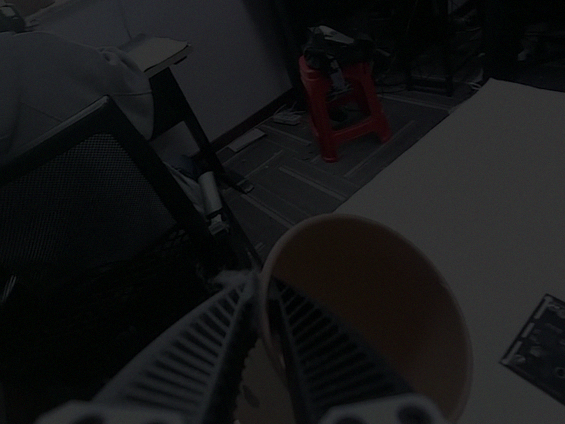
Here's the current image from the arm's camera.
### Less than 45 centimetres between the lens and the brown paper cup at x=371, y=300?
yes

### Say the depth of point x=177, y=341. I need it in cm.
about 9.8 centimetres

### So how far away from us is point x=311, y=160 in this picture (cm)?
about 168.6 centimetres

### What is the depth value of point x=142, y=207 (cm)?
about 64.1 centimetres

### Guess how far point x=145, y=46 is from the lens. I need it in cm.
about 147.4 centimetres

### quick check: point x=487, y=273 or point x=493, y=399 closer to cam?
point x=493, y=399

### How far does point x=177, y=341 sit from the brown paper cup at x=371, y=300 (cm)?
about 11.1 centimetres

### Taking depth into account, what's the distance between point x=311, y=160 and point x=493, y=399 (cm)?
about 141.6 centimetres

